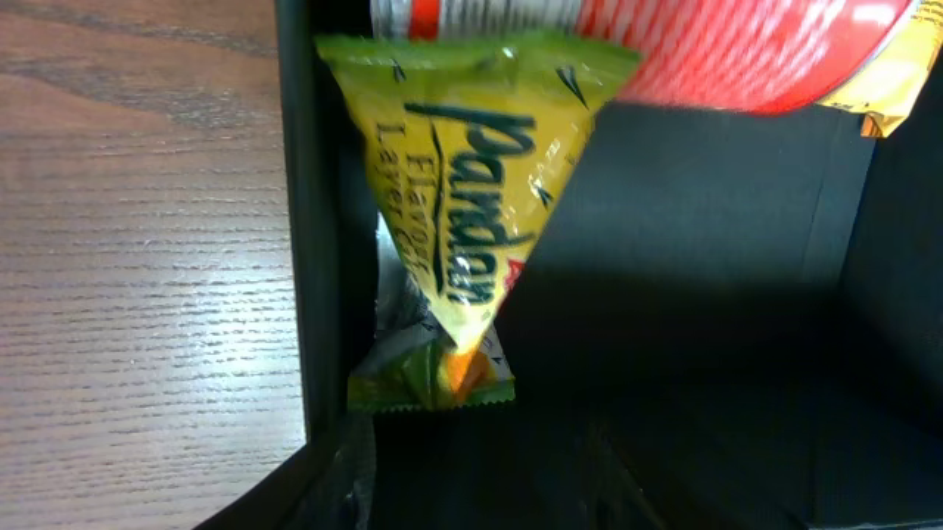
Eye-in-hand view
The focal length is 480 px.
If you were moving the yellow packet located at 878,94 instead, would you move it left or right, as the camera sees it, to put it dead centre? left
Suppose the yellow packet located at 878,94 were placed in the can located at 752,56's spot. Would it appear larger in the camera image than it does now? yes
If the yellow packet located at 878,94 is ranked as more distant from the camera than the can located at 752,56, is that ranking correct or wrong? correct
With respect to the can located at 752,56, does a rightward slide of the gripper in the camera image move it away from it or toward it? toward it
